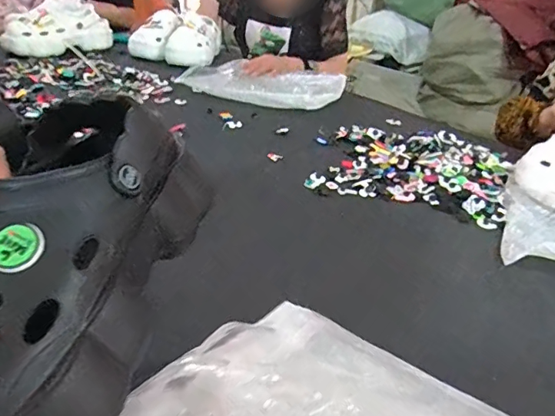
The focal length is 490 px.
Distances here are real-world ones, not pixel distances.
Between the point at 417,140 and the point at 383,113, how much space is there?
0.657ft

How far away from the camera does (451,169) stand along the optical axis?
32.59 inches

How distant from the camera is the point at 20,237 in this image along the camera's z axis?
9.77 inches

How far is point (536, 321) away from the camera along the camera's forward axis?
527mm

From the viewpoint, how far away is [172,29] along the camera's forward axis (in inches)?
53.12

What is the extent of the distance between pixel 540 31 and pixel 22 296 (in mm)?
2850

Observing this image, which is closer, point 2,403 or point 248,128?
point 2,403

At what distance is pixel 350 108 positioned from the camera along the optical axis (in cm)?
107.9

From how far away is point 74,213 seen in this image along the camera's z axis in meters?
0.27

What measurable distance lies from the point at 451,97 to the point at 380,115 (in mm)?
1844

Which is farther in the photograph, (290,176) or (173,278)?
(290,176)

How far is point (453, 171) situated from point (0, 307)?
29.11 inches

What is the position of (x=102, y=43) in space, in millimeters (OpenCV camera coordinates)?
(-471, -444, 1309)

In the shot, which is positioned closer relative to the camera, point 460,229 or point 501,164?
point 460,229

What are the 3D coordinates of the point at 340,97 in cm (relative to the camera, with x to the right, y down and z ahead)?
(14.4, -25.3, 110.7)

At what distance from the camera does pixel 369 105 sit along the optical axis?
1113 millimetres

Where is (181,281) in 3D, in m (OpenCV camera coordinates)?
(-0.087, 0.067, 0.444)

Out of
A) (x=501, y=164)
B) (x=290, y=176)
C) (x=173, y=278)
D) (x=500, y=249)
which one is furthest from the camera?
(x=501, y=164)

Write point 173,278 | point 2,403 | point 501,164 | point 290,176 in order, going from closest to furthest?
point 2,403 < point 173,278 < point 290,176 < point 501,164

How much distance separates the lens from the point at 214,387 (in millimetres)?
306

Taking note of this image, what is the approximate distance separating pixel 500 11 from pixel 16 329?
9.232ft

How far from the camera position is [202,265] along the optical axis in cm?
46.5

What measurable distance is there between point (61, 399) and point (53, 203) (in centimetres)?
10.1
